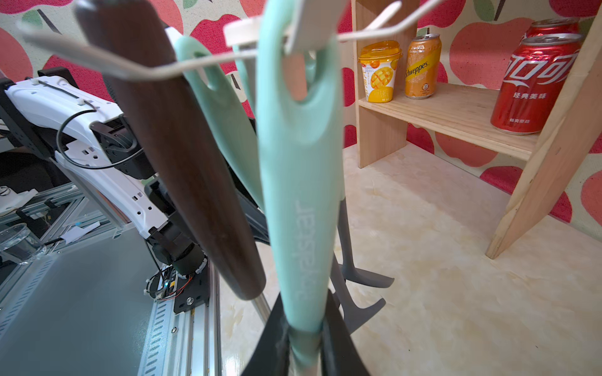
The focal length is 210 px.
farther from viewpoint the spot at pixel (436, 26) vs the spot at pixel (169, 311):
the spot at pixel (436, 26)
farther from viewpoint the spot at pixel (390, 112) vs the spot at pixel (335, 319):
the spot at pixel (390, 112)
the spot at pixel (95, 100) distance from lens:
29 cm
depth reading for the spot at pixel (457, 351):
31 cm
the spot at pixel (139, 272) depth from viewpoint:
54 cm
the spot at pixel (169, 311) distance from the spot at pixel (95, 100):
39 cm
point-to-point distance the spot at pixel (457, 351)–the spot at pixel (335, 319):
37 cm
